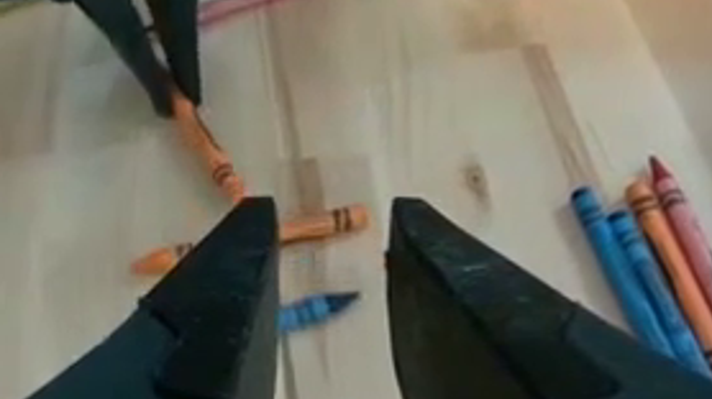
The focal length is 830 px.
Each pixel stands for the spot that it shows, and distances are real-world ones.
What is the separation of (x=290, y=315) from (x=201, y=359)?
24.0cm

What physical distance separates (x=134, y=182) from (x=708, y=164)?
0.228m

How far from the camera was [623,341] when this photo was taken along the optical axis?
0.074m

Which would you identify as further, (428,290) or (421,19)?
(421,19)

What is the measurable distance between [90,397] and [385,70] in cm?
31.9

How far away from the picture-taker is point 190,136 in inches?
13.48

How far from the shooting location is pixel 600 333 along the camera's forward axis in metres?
0.075

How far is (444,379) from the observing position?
0.088 metres

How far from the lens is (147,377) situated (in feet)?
0.206

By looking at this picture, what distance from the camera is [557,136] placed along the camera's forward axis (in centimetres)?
35.1

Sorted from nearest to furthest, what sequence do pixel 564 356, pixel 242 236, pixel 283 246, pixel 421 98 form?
1. pixel 564 356
2. pixel 242 236
3. pixel 283 246
4. pixel 421 98

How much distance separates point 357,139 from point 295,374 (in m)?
0.103

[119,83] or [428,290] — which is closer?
[428,290]

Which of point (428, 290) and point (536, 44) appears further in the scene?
point (536, 44)

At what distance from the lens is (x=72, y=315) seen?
30.4cm

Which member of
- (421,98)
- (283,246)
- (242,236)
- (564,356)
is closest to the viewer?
(564,356)

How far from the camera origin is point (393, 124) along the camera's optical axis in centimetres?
35.3

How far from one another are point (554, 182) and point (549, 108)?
3.7cm

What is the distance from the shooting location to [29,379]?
29.1cm

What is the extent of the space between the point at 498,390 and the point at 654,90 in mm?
316

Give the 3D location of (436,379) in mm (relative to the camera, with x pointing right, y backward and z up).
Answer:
(8, -90, -18)

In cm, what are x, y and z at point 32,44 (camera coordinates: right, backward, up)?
(-15.3, -37.6, 7.3)

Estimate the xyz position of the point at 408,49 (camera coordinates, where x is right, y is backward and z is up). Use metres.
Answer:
(0.023, -0.375, 0.068)
